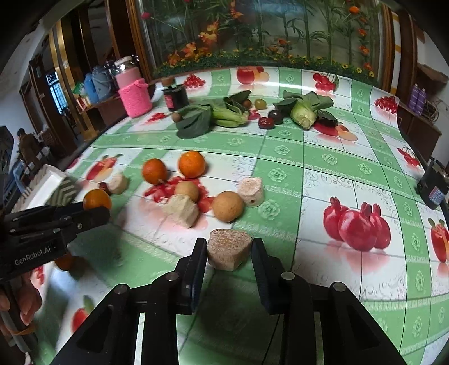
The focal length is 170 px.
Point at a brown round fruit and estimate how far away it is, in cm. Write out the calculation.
Position in the image: (228, 205)
Edges: (214, 215), (240, 197)
Size in pixels = sqrt((240 - 214)^2 + (215 - 197)^2) = 32 px
True size ≈ 2.7 cm
Depth = focal length * true size / size in pixels = 170 * 2.7 / 32 = 14.3 cm
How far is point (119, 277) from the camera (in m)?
0.129
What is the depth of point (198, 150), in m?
0.239
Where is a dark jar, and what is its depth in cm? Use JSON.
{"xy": [175, 94], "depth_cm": 34.3}
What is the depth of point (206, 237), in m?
0.150
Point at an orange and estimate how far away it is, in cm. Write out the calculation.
Position in the image: (190, 164)
Edges: (186, 151), (197, 177)
Size in pixels = sqrt((197 - 186)^2 + (177 - 151)^2) = 28 px
True size ≈ 3.1 cm
Depth = focal length * true size / size in pixels = 170 * 3.1 / 28 = 18.8 cm
